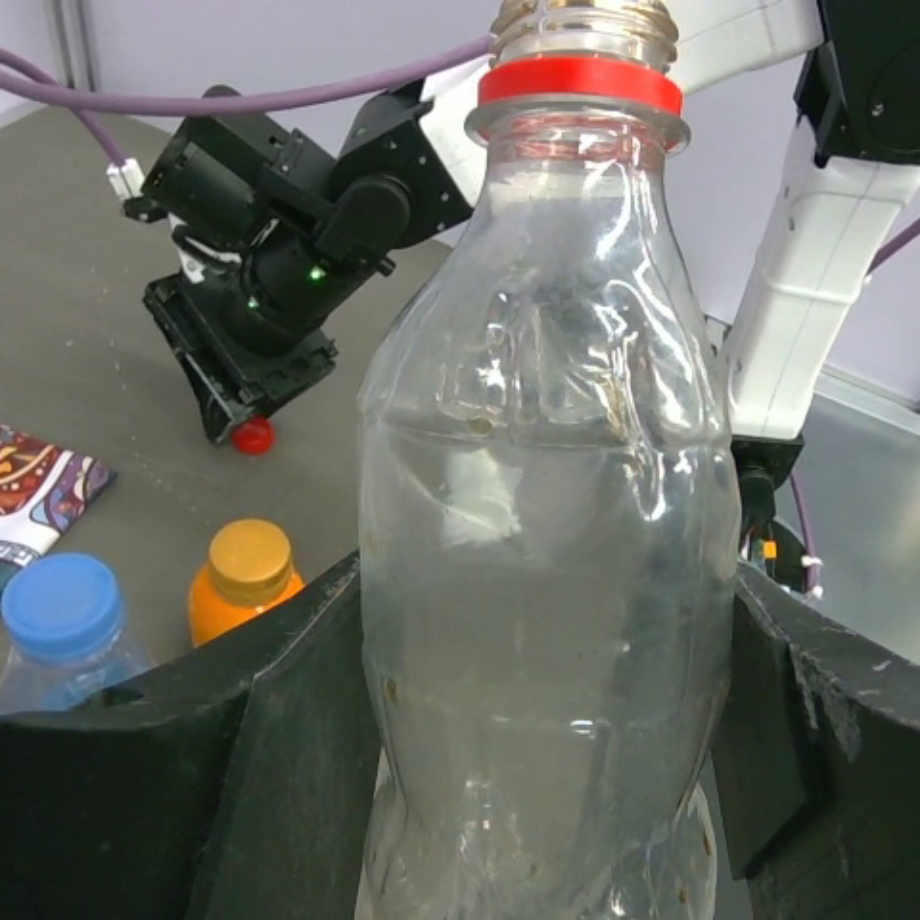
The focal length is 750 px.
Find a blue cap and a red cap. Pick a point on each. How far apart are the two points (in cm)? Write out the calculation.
Blue cap: at (64, 612), depth ≈ 23.0 cm
Red cap: at (255, 436), depth ≈ 54.8 cm
Offset across the image ≈ 8.9 cm
Depth offset = 54.8 - 23.0 = 31.8 cm
Total distance = sqrt(offset across the image^2 + depth offset^2) = sqrt(8.9^2 + 31.8^2) = 33.0 cm
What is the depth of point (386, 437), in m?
0.10
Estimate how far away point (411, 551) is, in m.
0.10
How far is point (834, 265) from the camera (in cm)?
40.8
